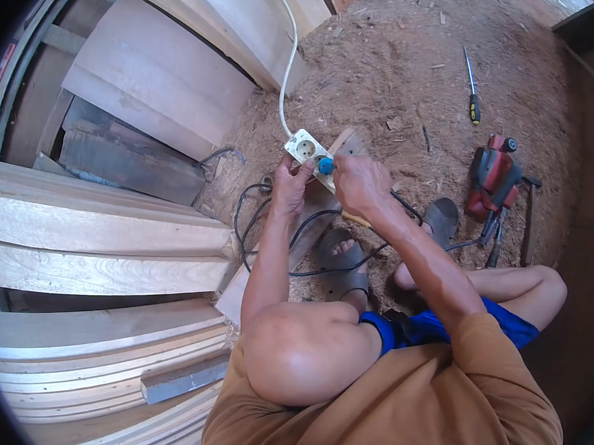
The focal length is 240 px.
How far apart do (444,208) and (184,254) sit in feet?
2.236

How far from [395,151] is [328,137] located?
18.4cm

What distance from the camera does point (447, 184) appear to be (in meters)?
0.551

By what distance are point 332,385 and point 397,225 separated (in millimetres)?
238

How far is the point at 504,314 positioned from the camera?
1.067 ft

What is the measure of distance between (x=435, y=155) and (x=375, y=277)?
0.377 m

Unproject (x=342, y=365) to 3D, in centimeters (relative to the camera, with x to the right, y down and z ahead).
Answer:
(4.8, 16.3, 23.2)

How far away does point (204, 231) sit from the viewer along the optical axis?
57.4 cm

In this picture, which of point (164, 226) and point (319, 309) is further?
point (164, 226)

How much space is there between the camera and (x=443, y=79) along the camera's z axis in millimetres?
524

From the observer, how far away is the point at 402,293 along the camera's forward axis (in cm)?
58.0

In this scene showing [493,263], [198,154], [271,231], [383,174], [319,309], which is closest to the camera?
[319,309]

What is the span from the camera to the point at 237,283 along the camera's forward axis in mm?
585

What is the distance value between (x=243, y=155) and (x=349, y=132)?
32.2 centimetres

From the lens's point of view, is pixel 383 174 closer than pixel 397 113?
Yes

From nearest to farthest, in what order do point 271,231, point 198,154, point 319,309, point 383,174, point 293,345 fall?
point 293,345 < point 319,309 < point 383,174 < point 271,231 < point 198,154

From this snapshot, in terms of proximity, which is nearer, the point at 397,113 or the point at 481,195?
the point at 481,195

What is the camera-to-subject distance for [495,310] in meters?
0.338

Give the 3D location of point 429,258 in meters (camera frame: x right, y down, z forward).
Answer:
(0.189, 0.052, 0.301)

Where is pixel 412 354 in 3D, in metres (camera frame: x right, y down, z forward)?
(0.183, 0.218, 0.310)

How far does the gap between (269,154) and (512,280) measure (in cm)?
71.0

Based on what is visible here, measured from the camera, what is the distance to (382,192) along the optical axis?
0.347m

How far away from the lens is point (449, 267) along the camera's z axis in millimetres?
289
